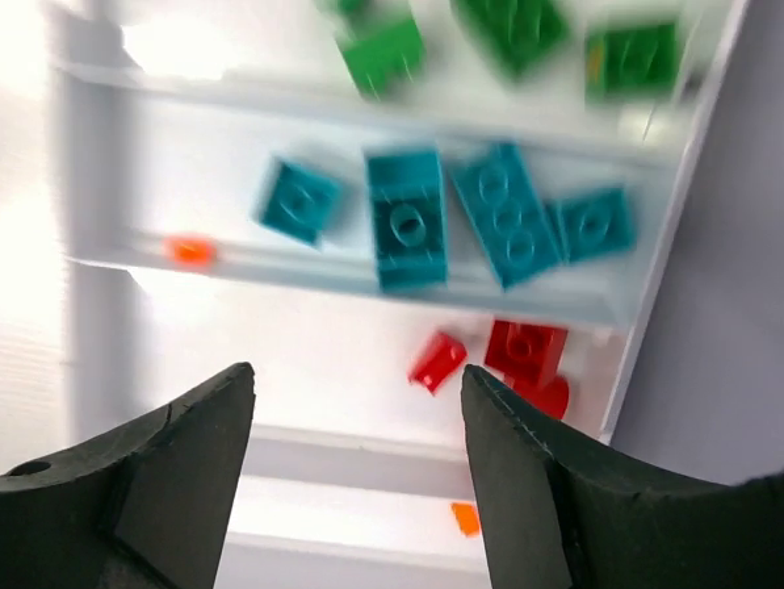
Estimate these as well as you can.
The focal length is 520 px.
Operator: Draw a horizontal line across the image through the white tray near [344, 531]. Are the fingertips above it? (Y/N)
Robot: Y.
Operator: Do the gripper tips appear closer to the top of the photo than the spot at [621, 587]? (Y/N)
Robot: Y.
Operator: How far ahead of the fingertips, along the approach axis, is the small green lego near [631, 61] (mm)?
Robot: 137mm more.
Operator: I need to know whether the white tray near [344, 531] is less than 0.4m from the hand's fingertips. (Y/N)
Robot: Y
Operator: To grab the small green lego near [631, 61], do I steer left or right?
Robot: That's right.
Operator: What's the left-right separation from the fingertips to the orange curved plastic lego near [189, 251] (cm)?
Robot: Best guess: 8.6cm left.
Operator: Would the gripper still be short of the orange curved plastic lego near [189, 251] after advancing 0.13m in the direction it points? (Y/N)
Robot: N
